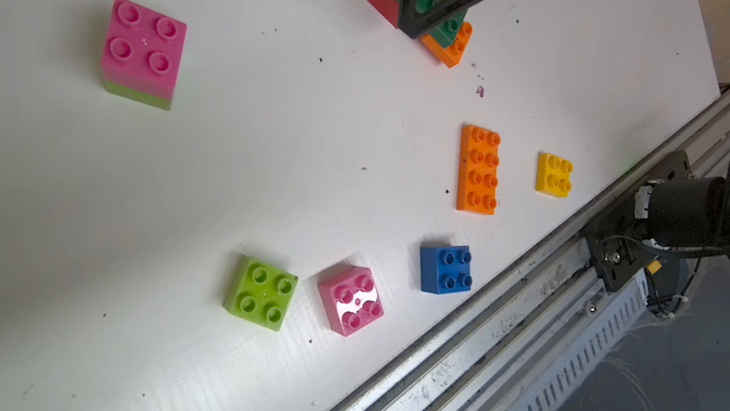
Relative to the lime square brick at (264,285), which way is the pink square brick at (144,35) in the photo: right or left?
left
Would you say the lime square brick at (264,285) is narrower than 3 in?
Yes
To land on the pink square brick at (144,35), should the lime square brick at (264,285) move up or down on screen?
up
